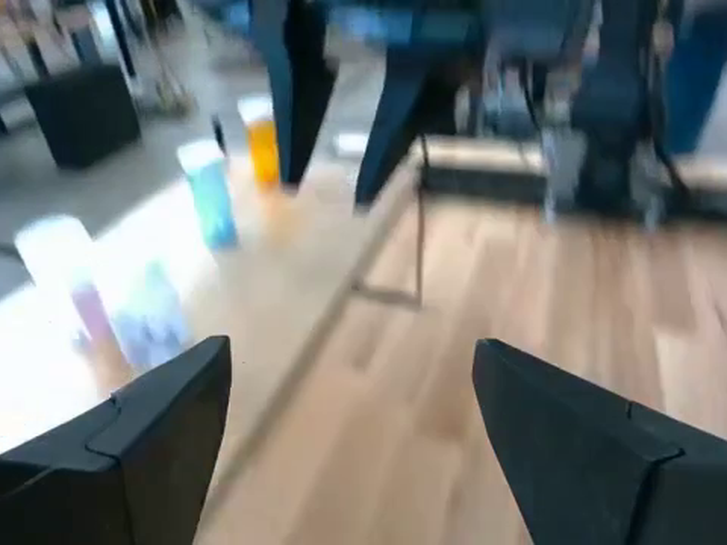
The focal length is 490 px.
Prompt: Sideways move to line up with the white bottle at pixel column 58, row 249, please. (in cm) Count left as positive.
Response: 13.5

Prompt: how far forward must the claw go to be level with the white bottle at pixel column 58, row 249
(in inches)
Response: 5.0

